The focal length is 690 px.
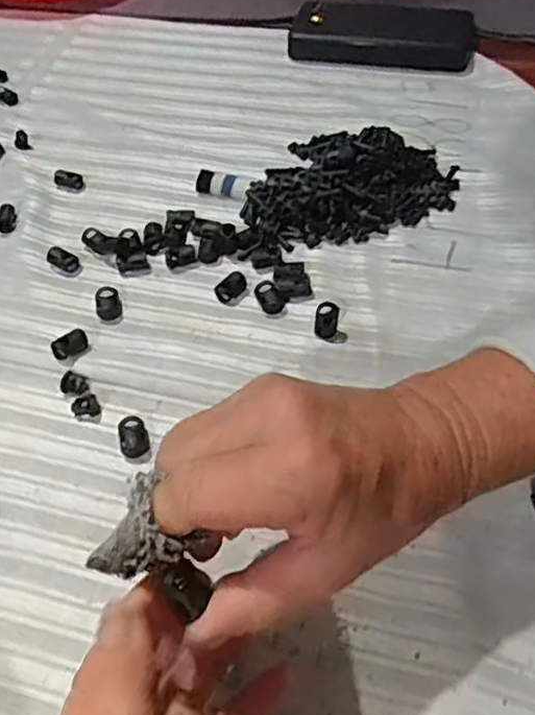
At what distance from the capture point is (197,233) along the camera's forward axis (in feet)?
1.476

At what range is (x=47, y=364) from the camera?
387 millimetres

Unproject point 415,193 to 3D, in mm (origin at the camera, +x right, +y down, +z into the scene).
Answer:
(99, -110, 459)

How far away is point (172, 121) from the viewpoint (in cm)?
53.5

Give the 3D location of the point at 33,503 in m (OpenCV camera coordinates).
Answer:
(-0.115, 0.072, 0.341)

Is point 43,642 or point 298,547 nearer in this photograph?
point 298,547

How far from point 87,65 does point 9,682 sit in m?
0.499

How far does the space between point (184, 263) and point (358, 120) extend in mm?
191

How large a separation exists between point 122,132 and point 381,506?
0.397m

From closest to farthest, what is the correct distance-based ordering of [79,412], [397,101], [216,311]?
[79,412], [216,311], [397,101]

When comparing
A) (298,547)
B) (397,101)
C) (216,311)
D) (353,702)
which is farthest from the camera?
(397,101)

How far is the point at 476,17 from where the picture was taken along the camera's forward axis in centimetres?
55.4

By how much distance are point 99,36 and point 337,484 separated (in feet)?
1.808

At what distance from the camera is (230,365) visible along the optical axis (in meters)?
0.382

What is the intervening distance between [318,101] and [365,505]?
392mm

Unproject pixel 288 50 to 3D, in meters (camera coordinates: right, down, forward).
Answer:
(0.018, -0.262, 0.572)

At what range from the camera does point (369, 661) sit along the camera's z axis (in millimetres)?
296

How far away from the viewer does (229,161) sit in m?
0.505

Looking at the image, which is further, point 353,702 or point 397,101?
point 397,101

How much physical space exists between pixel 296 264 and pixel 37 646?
0.251m

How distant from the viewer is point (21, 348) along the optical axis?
0.394 m

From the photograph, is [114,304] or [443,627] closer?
[443,627]

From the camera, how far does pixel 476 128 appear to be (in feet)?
1.627
